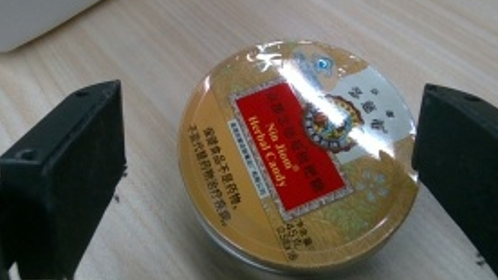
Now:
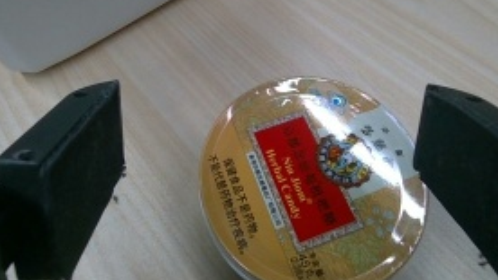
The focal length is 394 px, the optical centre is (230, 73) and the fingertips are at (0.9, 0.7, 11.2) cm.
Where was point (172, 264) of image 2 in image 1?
[155, 243]
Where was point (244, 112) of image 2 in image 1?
[224, 80]
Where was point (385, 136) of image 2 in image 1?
[374, 98]
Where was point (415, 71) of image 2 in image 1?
[405, 33]
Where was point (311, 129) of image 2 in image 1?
[295, 93]
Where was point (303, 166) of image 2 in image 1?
[287, 132]
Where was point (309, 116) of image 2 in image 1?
[293, 80]
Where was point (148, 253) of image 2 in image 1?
[129, 232]
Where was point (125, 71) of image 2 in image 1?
[102, 47]
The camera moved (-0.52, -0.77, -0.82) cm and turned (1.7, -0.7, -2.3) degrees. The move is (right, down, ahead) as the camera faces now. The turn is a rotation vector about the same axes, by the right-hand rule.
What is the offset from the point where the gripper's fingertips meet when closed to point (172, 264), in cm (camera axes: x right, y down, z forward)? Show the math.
Match in image 1: (155, 243)
Lens distortion: small
With the camera's turn undone = (155, 243) rotated by (-1.7, 0.7, 2.3) degrees = (152, 254)
Shift in x = 152 − 172 = -20 px
Pixels from centre = 152 − 230 = -78 px
Depth = (focal length × move right − pixels from centre × move ahead) ÷ shift = (394 × (-0.52) − (-78) × (-0.82)) ÷ (-20) = (-204.88 − 63.96) ÷ (-20) = -268.84 ÷ (-20) = 13.4 cm
Right of the camera = (x − centre x) × depth ÷ focal length = (172 − 230) × 13.4 ÷ 394 = -2.0 cm
Down from the camera = (y − centre y) × depth ÷ focal length = (264 − 73) × 13.4 ÷ 394 = 6.5 cm
From the fingertips = (right, down, depth) − fingertips = (-2.0, 6.5, 13.4) − (0.9, 0.7, 11.2) = (-2.9, 5.8, 2.2) cm
Between the fingers? no
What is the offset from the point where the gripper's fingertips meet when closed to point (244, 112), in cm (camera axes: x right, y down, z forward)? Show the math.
Match in image 1: (224, 80)
Lens distortion: small
With the camera's turn undone = (224, 80) rotated by (-1.7, 0.7, 2.3) degrees = (228, 92)
Shift in y = 92 − 112 = -20 px
Pixels from centre = 92 − 73 = 19 px
Depth = (focal length × move down − pixels from centre × move ahead) ÷ shift = (394 × (-0.77) − 19 × (-0.82)) ÷ (-20) = (-303.38 − (-15.58)) ÷ (-20) = -287.8 ÷ (-20) = 14.4 cm
Right of the camera = (x − centre x) × depth ÷ focal length = (244 − 230) × 14.4 ÷ 394 = 0.5 cm
Down from the camera = (y − centre y) × depth ÷ focal length = (112 − 73) × 14.4 ÷ 394 = 1.4 cm
From the fingertips = (right, down, depth) − fingertips = (0.5, 1.4, 14.4) − (0.9, 0.7, 11.2) = (-0.4, 0.7, 3.2) cm
Between the fingers? no
